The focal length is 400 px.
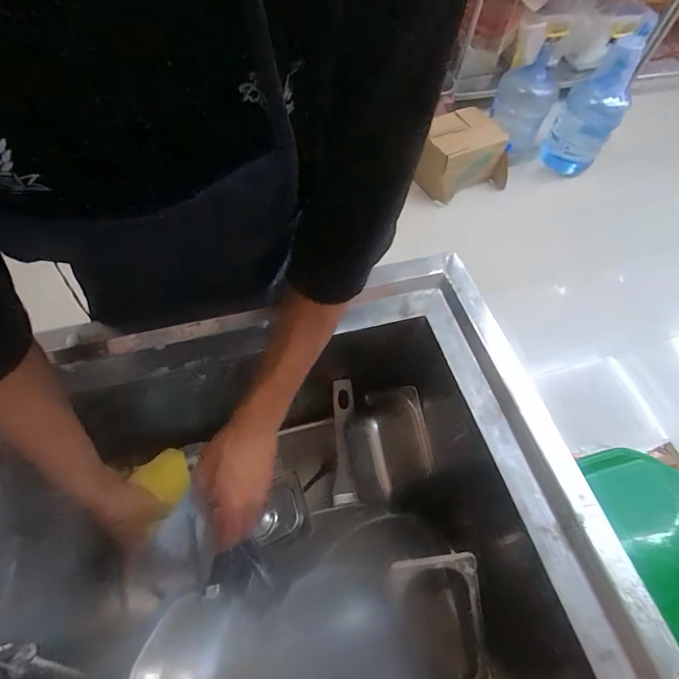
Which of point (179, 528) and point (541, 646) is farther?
point (179, 528)

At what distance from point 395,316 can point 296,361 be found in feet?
0.662

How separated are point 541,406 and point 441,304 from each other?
17.7 centimetres

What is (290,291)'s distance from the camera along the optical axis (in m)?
0.375

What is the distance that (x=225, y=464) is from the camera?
1.259ft

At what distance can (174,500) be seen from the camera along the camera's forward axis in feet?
1.788

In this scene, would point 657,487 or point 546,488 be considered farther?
point 657,487

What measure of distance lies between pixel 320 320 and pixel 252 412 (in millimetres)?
113

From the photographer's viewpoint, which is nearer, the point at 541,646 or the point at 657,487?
the point at 541,646

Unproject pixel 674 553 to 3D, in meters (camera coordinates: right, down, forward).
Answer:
(0.566, 0.363, 0.673)

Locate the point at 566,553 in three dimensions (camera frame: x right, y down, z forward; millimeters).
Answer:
(230, 217, 403)

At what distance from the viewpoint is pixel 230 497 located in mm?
383

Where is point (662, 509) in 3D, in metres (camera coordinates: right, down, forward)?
(0.547, 0.288, 0.675)

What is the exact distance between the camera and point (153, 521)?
1.686 ft

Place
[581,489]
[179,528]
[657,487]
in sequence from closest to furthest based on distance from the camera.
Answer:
[581,489]
[179,528]
[657,487]

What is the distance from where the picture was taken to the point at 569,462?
434mm

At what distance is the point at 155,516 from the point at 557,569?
47.2 cm

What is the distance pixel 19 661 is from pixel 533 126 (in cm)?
246.6

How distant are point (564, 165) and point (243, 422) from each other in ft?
8.470

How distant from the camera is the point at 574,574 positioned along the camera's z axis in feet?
1.292

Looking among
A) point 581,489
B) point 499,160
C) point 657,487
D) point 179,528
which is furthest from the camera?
point 499,160

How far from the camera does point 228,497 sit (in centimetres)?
38.2

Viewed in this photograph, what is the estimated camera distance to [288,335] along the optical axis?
1.213 feet
